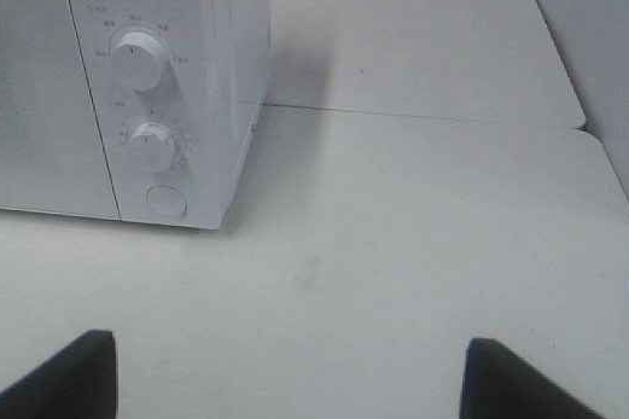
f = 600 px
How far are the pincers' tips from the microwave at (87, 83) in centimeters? Around 39.6 cm.
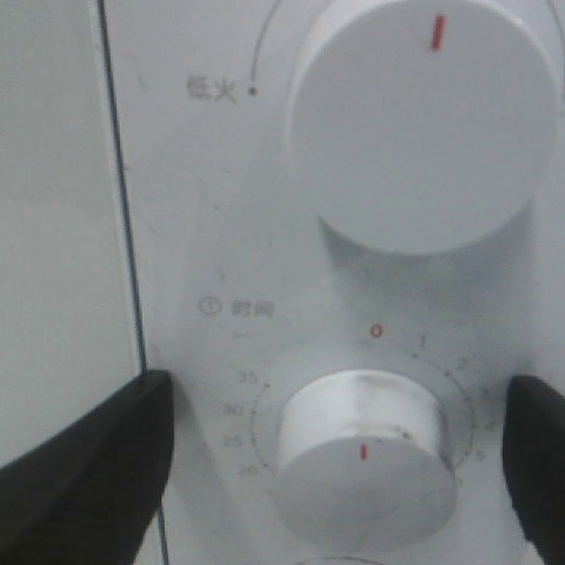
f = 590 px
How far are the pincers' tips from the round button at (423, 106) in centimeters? Around 6.8 cm.
